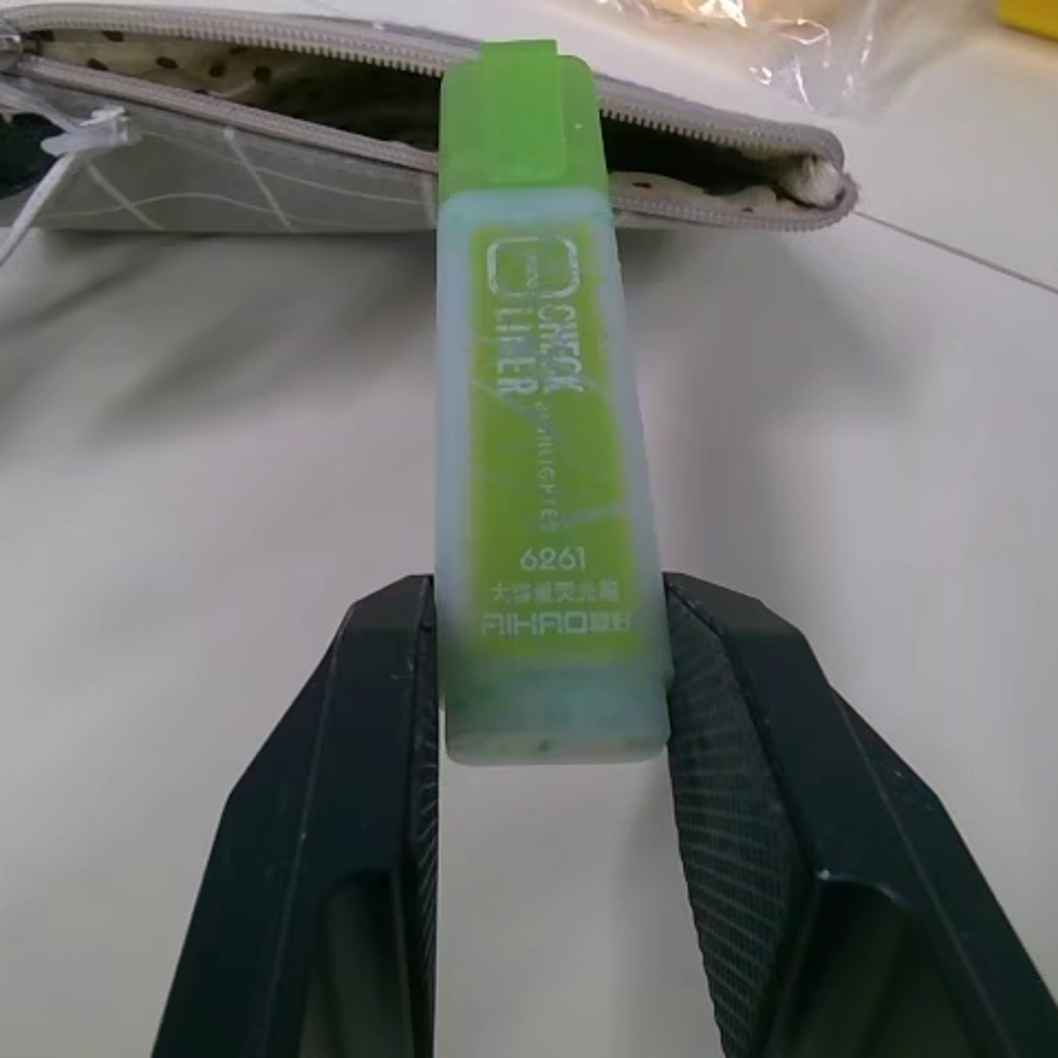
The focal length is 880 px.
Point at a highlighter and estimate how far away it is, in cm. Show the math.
Pixel: (536, 400)
Opposite edges: (436, 407), (635, 398)
Size in the image = √((635 - 436)² + (407 - 398)²) = 199 px
Real size ≈ 2.2 cm
Distance from the camera = focal length · real size / size in the image = 880 · 2.2 / 199 = 9.7 cm
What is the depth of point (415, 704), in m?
0.070
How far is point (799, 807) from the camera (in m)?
0.060
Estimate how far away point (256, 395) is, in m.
0.198
